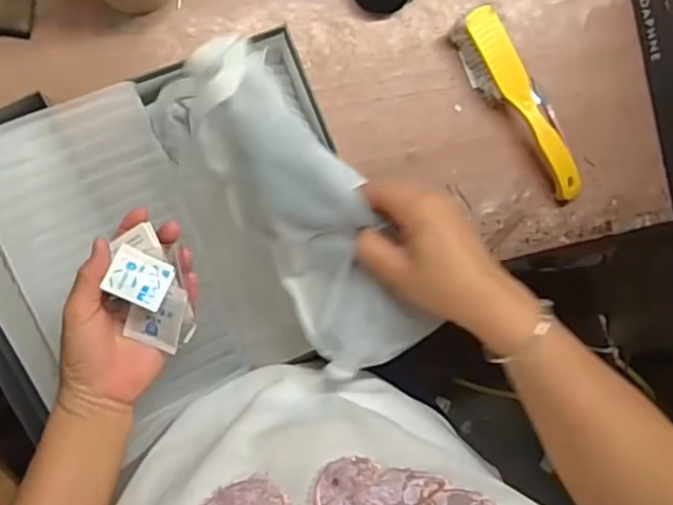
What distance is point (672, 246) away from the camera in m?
1.11

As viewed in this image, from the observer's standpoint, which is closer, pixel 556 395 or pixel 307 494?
pixel 307 494

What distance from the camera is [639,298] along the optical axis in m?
1.18

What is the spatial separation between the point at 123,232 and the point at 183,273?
6.3 centimetres

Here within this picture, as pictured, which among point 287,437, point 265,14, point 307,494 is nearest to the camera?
point 307,494

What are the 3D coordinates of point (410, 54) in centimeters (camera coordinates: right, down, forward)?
(8.0, -21.9, 67.4)

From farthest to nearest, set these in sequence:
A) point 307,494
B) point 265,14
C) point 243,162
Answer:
point 265,14, point 243,162, point 307,494

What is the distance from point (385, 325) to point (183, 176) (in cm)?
24.9

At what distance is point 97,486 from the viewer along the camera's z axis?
424mm

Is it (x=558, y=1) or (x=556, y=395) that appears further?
(x=558, y=1)

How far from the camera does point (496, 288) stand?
417 millimetres

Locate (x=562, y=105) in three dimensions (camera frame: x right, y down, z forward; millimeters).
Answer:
(253, -167, 704)

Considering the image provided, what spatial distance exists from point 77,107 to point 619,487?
484 mm

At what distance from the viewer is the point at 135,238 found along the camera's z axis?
46.3cm

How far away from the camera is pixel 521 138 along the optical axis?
699 mm

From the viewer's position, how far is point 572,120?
70.4cm

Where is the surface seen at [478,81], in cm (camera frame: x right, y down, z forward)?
(15.5, -18.9, 68.1)

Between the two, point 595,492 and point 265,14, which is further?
point 265,14

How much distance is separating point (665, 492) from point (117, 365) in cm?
36.5

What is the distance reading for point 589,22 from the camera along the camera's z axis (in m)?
0.71

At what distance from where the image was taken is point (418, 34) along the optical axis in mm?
679

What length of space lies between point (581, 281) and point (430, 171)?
0.45m

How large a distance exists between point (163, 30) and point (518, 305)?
1.492ft
